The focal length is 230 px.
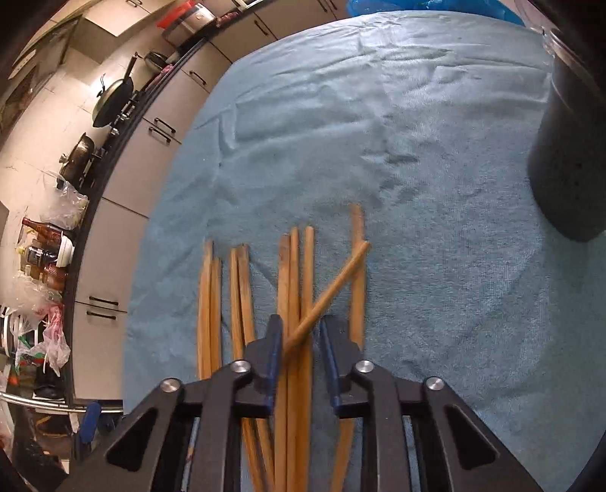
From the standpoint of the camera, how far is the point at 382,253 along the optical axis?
122 millimetres

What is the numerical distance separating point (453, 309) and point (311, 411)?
0.316 feet

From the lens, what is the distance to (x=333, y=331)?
10.8cm

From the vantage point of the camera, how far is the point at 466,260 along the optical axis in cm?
9.8

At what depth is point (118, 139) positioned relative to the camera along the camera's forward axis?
2.133ft

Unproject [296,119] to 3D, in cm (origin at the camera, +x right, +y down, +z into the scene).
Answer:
(-0.2, -13.2, 18.7)

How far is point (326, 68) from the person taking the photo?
0.19 metres

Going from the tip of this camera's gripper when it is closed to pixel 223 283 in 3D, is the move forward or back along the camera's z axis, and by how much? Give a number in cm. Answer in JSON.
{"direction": "forward", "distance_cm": 4.3}

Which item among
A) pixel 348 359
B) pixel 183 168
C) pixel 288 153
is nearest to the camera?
pixel 348 359

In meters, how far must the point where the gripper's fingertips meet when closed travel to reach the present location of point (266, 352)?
0.04

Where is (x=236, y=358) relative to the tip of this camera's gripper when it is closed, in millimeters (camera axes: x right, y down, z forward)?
(-43, 28, 13)

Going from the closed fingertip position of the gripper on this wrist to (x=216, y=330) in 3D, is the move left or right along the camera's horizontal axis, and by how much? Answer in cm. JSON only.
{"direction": "left", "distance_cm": 6.1}

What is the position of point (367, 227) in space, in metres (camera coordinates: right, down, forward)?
(0.040, -0.020, 0.130)

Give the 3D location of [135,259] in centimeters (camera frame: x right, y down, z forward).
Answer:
(-64.7, -1.2, 75.4)

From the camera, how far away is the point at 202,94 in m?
0.93

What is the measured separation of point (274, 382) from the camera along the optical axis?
0.253 ft

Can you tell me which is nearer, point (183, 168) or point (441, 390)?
point (441, 390)

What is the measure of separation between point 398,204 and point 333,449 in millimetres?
150

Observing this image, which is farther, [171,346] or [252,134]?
[252,134]

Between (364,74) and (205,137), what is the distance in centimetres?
21.5

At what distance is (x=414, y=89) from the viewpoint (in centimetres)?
13.5

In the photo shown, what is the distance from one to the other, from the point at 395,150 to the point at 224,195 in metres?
0.15

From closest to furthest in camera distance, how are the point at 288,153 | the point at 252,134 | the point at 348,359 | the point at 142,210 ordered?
the point at 348,359 → the point at 288,153 → the point at 252,134 → the point at 142,210

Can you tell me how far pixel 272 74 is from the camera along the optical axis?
0.798 feet

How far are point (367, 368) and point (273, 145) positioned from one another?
18.8 centimetres

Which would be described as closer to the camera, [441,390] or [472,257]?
[441,390]

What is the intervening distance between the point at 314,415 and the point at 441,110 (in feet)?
0.74
